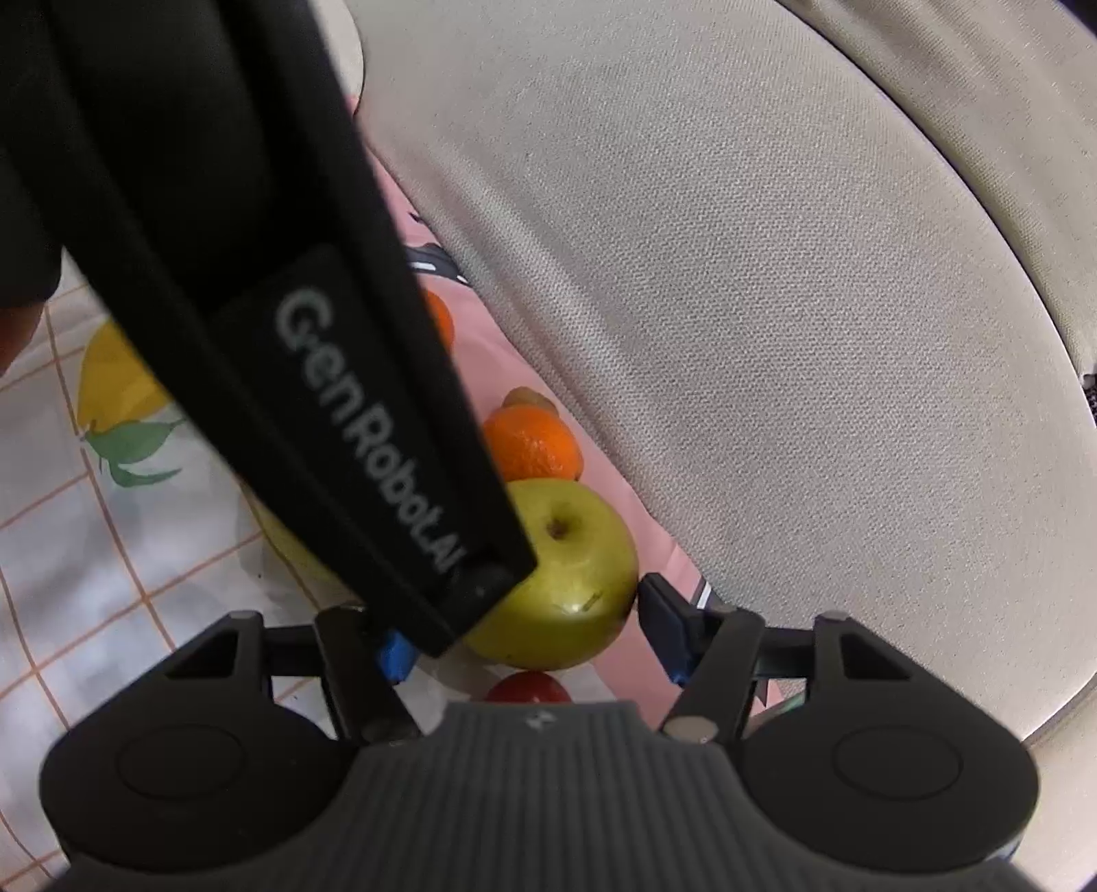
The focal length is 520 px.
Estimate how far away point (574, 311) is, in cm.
28.6
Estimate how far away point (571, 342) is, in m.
0.290
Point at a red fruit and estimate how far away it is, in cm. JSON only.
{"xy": [523, 685], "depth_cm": 14.3}
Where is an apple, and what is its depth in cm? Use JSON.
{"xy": [573, 605], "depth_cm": 12.7}
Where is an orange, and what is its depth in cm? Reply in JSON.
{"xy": [531, 444], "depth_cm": 18.2}
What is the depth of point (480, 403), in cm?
23.4
